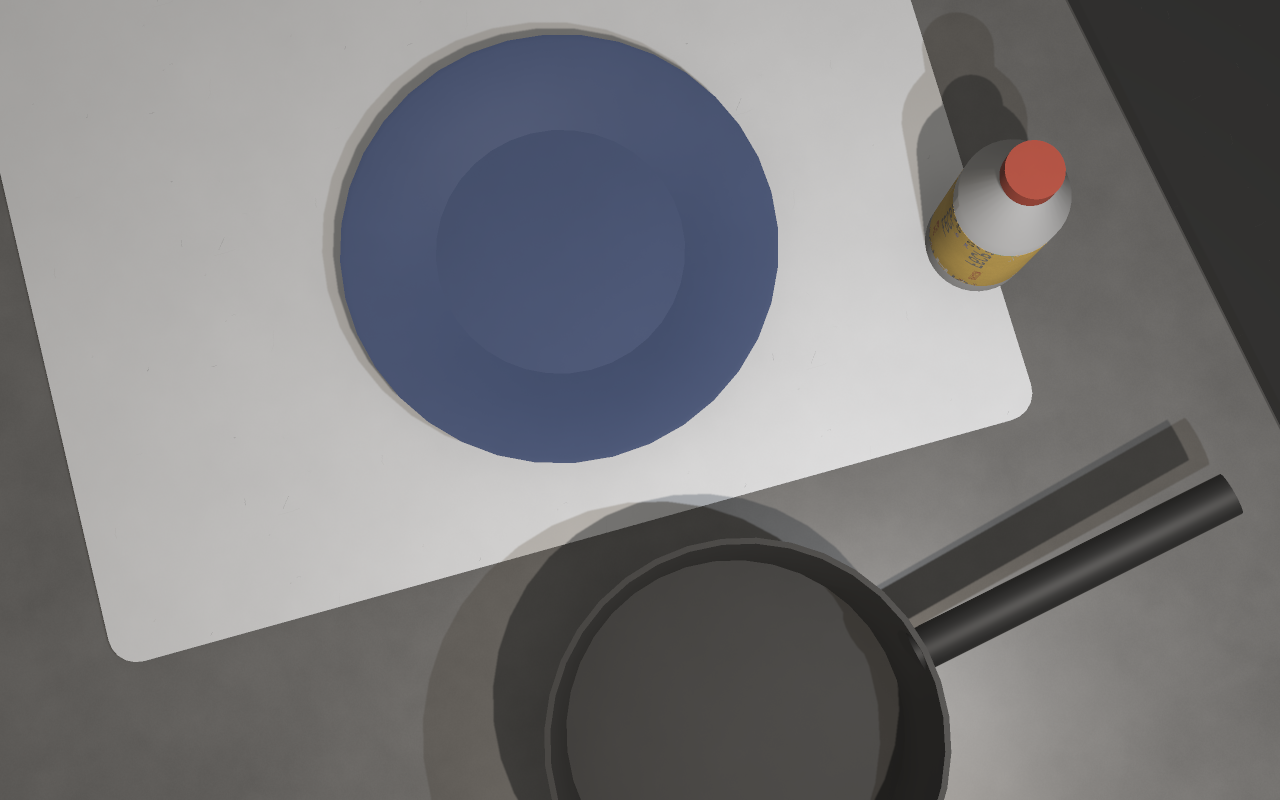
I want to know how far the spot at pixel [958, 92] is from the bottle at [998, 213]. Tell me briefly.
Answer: Just about 16.4 centimeters.
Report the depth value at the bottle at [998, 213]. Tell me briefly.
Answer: Somewhere near 86.8 centimeters.
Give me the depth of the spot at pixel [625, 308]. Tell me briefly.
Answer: Close to 98.4 centimeters.
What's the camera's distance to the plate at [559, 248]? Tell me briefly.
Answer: Around 98.9 centimeters.
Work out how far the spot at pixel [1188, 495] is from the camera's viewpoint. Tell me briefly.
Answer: 83.7 centimeters or so.
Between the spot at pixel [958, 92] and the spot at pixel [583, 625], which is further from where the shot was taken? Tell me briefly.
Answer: Looks like the spot at pixel [958, 92].
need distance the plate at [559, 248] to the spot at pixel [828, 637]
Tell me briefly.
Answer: Roughly 26.9 centimeters in a straight line.
